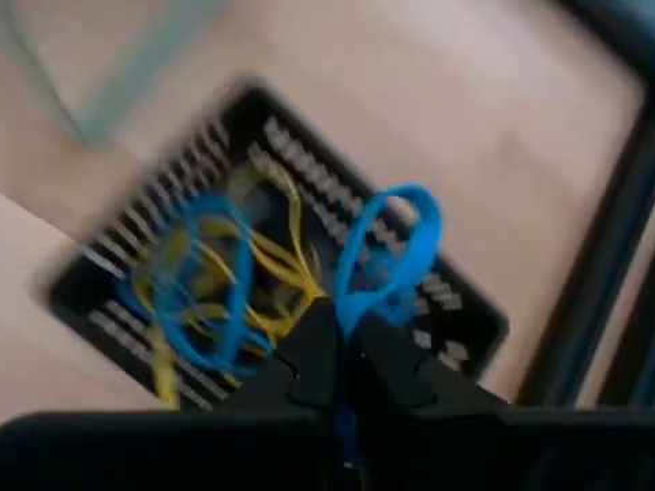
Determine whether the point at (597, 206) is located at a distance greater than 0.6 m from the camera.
no
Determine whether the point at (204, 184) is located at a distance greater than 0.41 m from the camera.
no
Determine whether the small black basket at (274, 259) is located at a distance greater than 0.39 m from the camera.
no
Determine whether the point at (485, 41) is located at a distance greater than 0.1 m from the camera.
yes
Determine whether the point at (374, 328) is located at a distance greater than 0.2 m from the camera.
no
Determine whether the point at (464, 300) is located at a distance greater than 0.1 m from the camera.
yes
